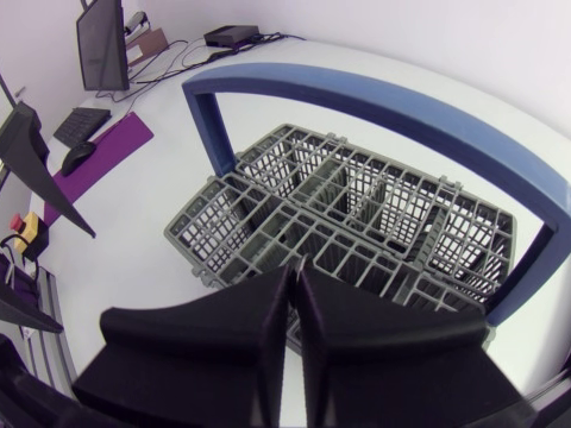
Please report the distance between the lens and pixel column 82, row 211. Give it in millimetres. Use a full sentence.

From the lens, pixel column 82, row 211 is about 433 millimetres away.

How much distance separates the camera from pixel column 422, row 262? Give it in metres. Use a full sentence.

The distance between the lens and pixel column 422, row 262 is 0.14 metres.

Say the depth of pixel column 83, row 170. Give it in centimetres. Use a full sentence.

Relative to the camera, pixel column 83, row 170 sits at a depth of 52 centimetres.

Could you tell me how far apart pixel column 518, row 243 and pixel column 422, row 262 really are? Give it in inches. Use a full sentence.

The 3D distance between pixel column 518, row 243 and pixel column 422, row 262 comes to 9 inches.

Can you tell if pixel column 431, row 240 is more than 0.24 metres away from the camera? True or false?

False.

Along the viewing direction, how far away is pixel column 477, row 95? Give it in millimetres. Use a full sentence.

In this image, the depth of pixel column 477, row 95 is roughly 421 millimetres.

